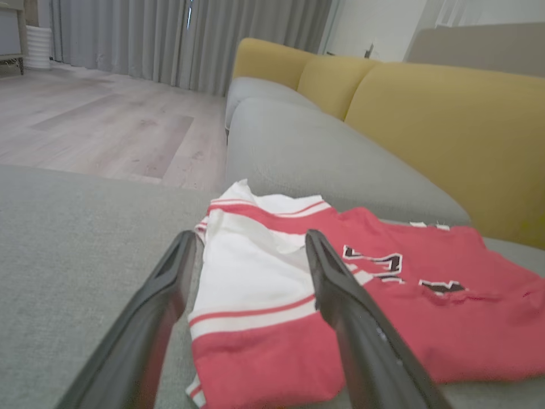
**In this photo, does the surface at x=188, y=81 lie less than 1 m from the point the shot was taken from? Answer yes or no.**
No

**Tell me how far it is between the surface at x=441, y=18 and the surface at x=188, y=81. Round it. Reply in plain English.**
Measured point to point, the surface at x=441, y=18 and the surface at x=188, y=81 are 2.6 m apart.

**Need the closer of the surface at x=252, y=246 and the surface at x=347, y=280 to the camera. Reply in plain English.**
For the surface at x=252, y=246 versus the surface at x=347, y=280, closer to the camera is the surface at x=347, y=280.

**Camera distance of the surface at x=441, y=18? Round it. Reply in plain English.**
The camera sees the surface at x=441, y=18 at a depth of 1.6 m.

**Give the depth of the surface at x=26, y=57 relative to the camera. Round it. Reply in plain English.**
Judging by eye, the surface at x=26, y=57 is 2.1 m from the camera.

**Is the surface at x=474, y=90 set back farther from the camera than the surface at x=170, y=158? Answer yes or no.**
No

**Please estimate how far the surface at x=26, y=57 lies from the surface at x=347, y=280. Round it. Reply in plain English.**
The Euclidean distance from the surface at x=26, y=57 to the surface at x=347, y=280 measures 3.1 m.

